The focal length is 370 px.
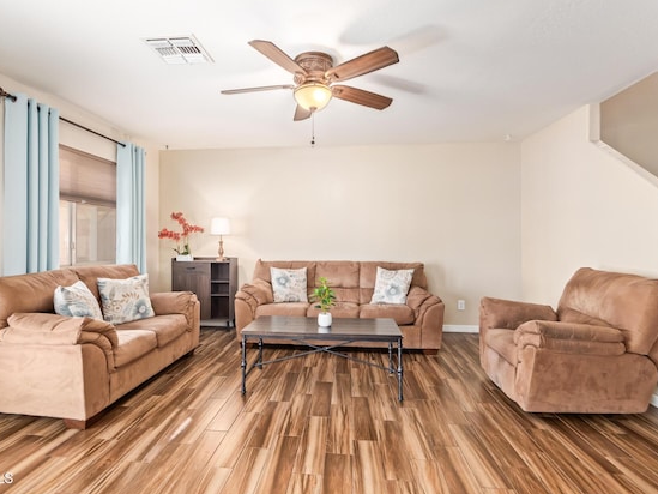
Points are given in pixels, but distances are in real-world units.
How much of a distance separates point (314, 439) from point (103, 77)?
10.2 feet

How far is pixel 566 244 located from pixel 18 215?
5.13 m

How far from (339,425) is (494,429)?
985 mm

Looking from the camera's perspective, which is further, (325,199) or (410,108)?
(325,199)

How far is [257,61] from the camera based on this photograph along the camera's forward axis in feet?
8.70

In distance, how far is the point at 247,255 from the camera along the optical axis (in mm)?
5282

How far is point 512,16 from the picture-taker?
7.16 feet

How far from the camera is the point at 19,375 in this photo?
2266 mm

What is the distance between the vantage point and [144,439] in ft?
7.16

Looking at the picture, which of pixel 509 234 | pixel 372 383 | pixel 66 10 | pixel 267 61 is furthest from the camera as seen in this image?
pixel 509 234

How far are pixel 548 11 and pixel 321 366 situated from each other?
3144 mm

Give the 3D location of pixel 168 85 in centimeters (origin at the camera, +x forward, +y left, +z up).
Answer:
(306, 136, 136)

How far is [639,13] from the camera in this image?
218cm

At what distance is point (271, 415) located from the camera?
8.29ft

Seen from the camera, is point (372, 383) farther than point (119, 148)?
No

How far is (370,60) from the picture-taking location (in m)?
2.20

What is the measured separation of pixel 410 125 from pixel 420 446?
10.7 ft

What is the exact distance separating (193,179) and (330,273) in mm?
2431

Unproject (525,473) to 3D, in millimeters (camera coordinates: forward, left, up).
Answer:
(1980, -1014, -1169)

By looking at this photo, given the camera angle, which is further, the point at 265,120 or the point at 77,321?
the point at 265,120

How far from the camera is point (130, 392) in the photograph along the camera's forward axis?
2.84 meters

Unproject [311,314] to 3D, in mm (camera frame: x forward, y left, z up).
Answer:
(4206, 210, -766)

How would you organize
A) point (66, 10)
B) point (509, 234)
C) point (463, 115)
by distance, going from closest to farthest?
point (66, 10) → point (463, 115) → point (509, 234)
